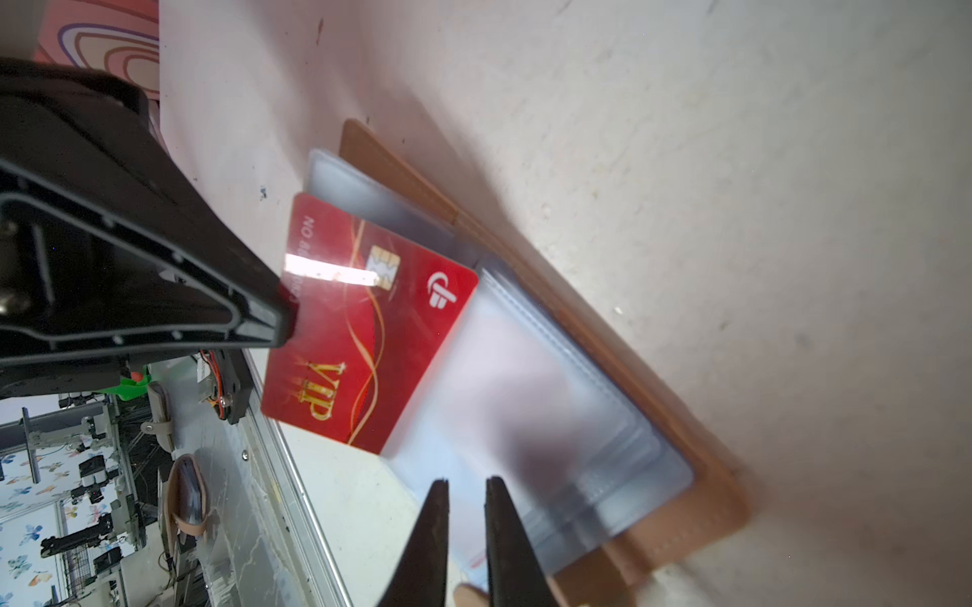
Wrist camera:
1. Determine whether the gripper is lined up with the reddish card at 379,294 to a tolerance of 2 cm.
No
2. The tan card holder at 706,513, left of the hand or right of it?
Right
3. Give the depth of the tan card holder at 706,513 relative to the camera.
Approximately 7.6 cm
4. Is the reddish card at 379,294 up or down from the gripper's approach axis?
Up
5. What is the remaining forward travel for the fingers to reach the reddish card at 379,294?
Approximately 3.1 cm
